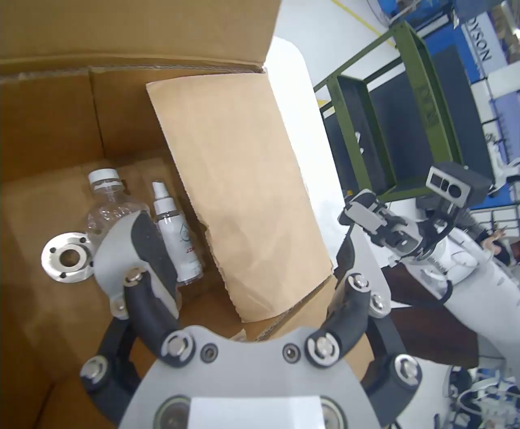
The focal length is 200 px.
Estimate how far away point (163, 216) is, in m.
0.247
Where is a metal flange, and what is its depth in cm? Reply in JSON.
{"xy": [67, 258], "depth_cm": 20.3}
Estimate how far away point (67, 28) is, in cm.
9.5
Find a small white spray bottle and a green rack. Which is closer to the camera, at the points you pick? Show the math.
Small white spray bottle: pixel (177, 235), depth ≈ 25.0 cm
Green rack: pixel (385, 121), depth ≈ 111.1 cm
Depths: 25.0 < 111.1
Answer: small white spray bottle
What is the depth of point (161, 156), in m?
0.276
